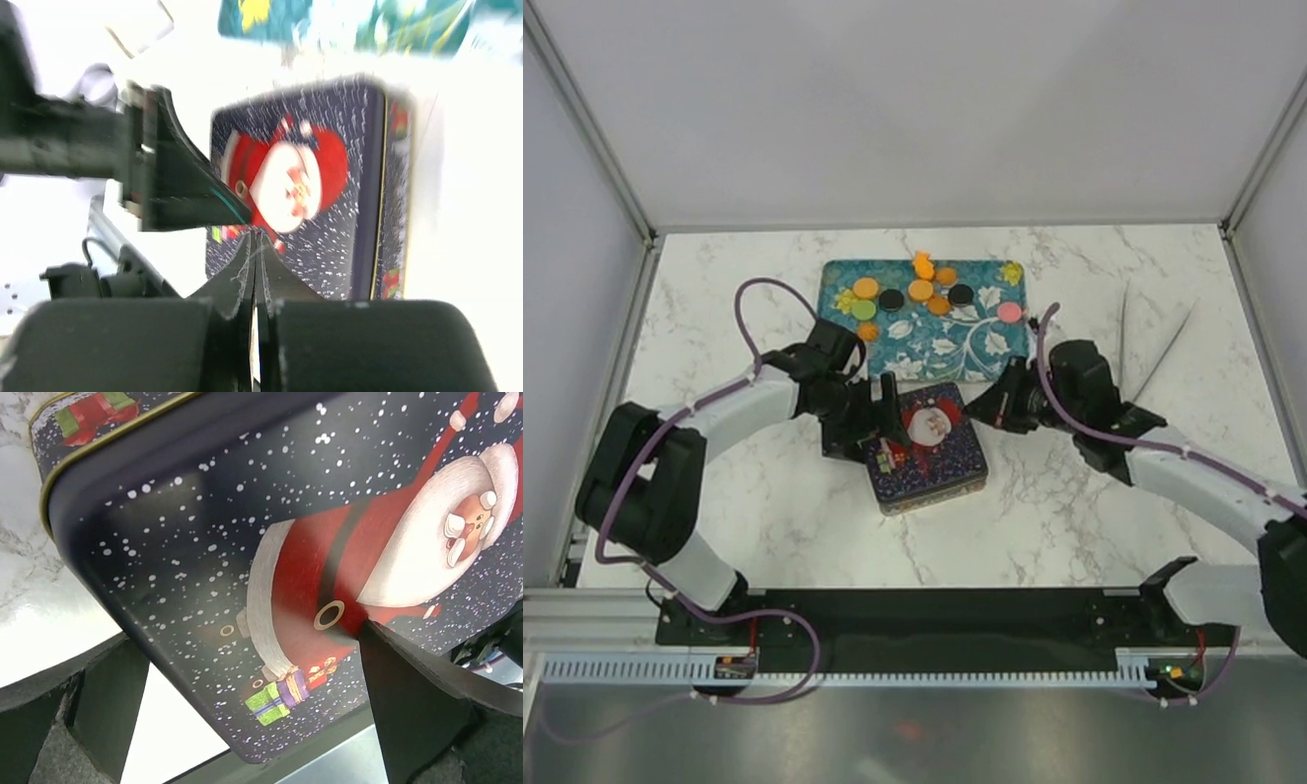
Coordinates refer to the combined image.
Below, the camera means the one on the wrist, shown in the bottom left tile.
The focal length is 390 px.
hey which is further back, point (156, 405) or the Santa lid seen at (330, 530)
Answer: the Santa lid seen at (330, 530)
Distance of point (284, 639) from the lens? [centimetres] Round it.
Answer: 13cm
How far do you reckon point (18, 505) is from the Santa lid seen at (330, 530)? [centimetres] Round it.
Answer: 10cm
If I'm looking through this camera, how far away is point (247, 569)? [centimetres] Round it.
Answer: 10cm
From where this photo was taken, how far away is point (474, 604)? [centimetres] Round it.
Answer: 18cm
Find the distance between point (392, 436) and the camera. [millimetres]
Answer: 91mm
